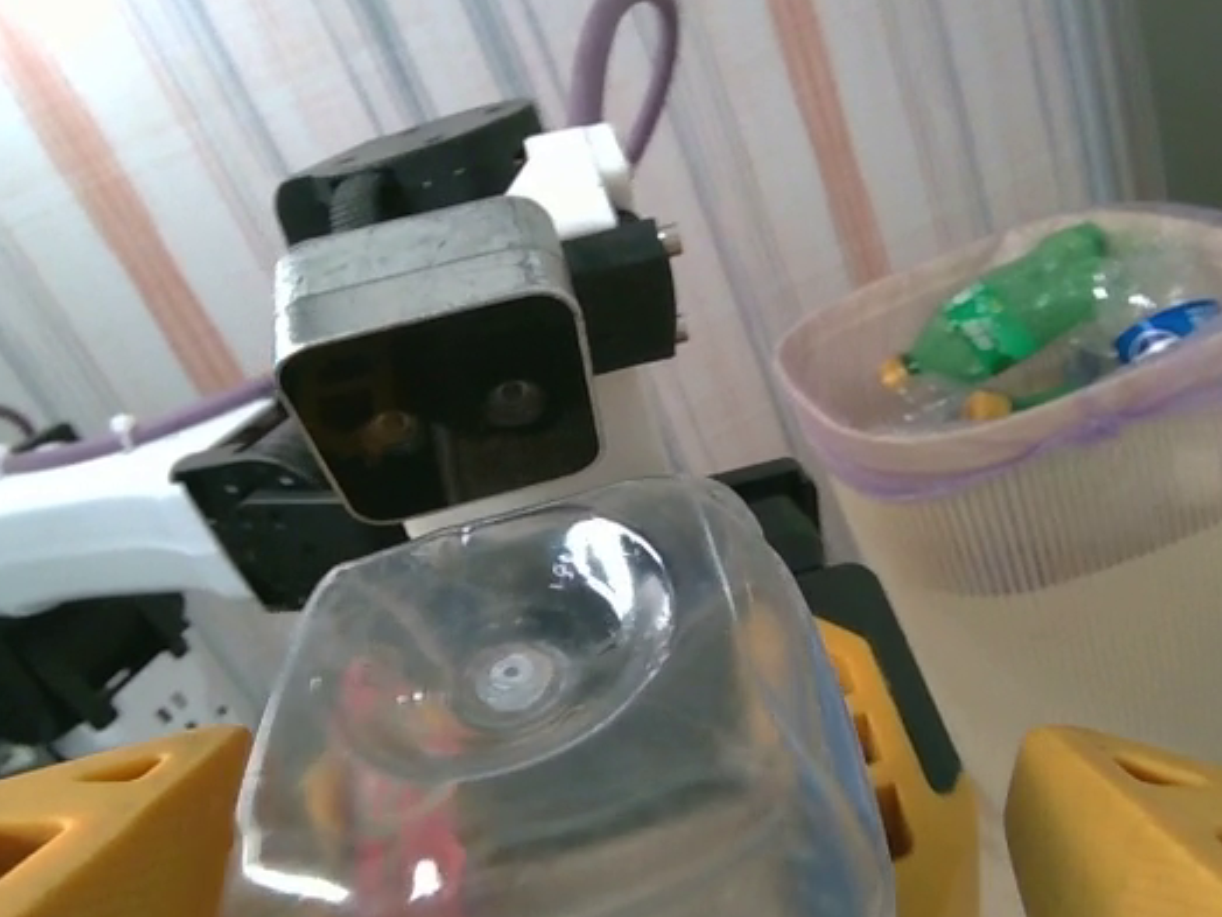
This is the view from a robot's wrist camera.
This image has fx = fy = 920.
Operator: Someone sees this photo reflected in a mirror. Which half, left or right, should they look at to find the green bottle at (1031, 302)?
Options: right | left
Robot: left
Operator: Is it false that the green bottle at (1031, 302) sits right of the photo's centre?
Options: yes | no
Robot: no
